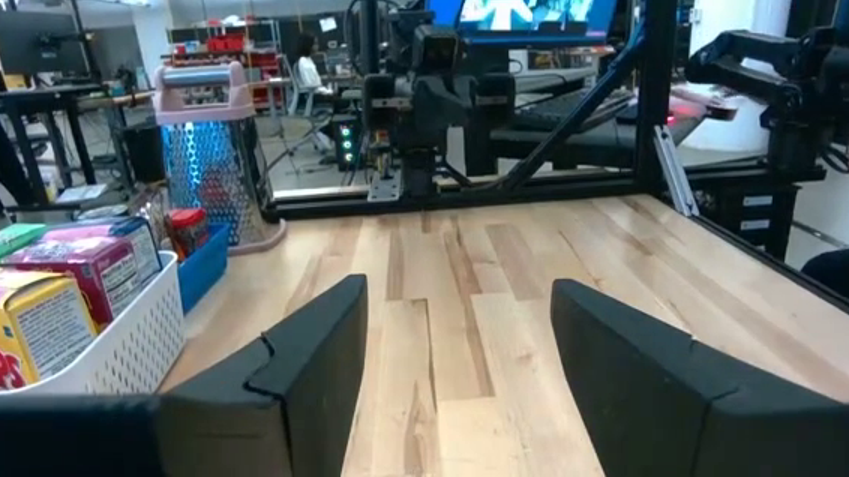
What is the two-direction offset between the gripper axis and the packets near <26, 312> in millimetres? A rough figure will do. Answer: 234 mm to the left and 93 mm down
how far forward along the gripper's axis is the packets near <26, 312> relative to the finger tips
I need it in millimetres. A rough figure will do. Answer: 141 mm
